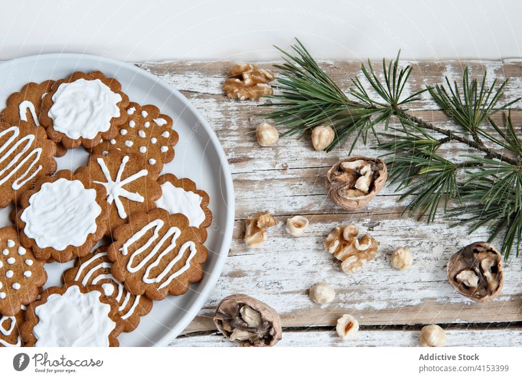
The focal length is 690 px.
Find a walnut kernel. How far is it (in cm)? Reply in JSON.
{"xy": [351, 247], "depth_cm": 43.0}
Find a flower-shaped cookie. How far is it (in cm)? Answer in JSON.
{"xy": [158, 254], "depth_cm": 41.7}
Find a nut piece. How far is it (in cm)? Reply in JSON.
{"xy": [248, 321], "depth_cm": 40.9}
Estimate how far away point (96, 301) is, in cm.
40.2
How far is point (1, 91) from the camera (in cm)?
43.1
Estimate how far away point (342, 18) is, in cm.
44.1
